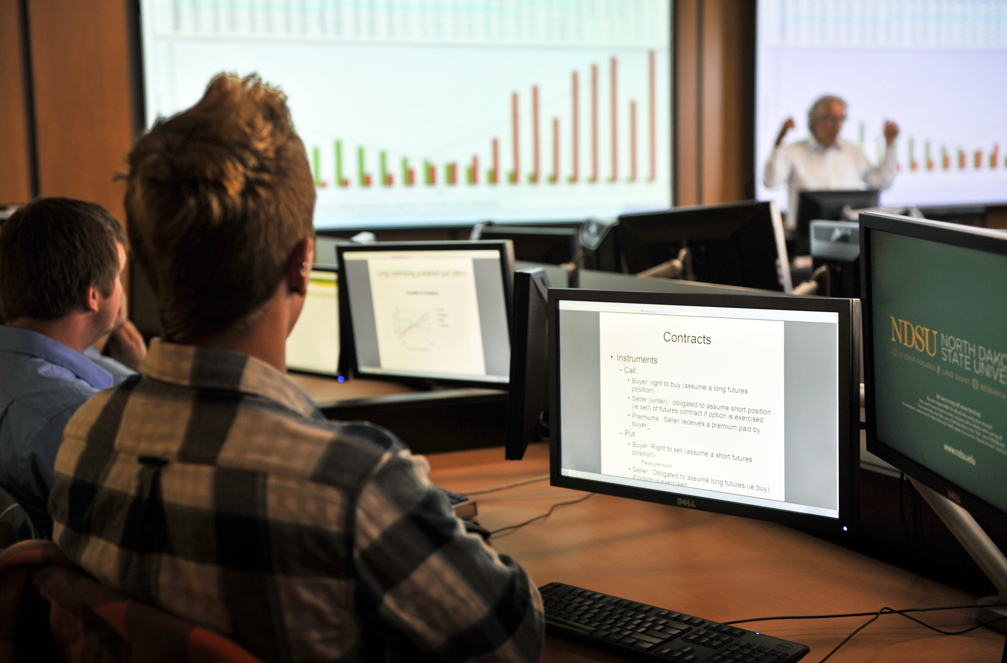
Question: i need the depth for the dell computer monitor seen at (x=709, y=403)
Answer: 223 centimeters

